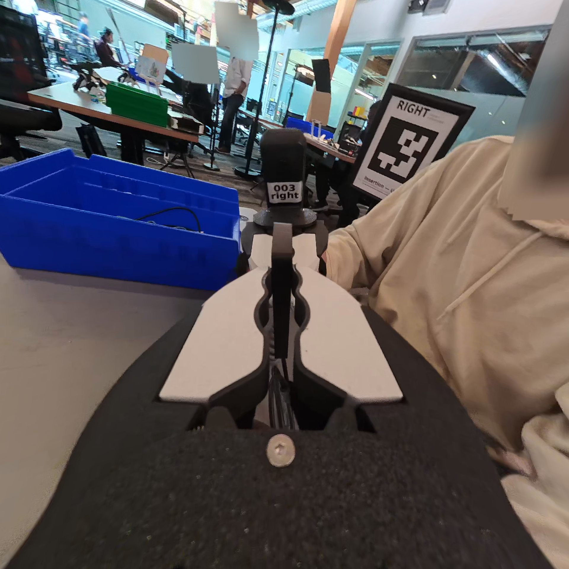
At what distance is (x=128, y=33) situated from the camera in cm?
429.2

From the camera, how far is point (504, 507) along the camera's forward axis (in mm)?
45

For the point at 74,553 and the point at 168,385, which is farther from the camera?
the point at 168,385

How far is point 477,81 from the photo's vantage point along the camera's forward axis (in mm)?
3408

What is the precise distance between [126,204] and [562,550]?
0.670 metres

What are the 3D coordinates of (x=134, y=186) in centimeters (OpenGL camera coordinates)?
(-27.3, 17.8, -43.3)

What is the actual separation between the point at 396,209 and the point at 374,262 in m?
0.115

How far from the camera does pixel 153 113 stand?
131.3cm

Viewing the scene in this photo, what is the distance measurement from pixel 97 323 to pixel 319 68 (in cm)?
256.7

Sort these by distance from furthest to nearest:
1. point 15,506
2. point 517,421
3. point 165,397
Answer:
point 517,421
point 15,506
point 165,397

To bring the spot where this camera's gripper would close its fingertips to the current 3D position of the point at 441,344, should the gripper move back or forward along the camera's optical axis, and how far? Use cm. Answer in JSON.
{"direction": "forward", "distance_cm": 27.1}

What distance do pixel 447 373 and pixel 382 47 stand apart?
19.135 feet

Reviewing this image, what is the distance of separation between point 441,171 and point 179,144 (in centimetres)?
165.2

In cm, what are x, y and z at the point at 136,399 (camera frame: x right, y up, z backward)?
(-3.8, -3.0, -6.2)

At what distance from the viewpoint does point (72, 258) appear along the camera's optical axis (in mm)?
302

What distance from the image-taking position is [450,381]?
412 millimetres

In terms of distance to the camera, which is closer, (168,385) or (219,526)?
(219,526)

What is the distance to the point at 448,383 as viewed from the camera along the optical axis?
0.414 meters

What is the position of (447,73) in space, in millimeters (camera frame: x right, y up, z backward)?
(2394, 3106, -3516)

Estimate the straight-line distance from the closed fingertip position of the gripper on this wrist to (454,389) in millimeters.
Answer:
436

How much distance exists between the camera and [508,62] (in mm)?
3155

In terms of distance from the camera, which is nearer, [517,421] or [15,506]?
[15,506]

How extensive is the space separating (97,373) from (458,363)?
1.627 ft

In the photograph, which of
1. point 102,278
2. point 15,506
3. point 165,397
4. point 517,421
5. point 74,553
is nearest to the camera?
point 74,553

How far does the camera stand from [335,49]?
3.305 meters

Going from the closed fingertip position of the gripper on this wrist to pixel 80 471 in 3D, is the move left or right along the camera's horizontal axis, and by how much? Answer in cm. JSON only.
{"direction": "left", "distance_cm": 4.1}

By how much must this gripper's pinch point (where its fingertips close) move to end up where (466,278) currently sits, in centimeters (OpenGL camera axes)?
(29.4, 0.0, -24.1)
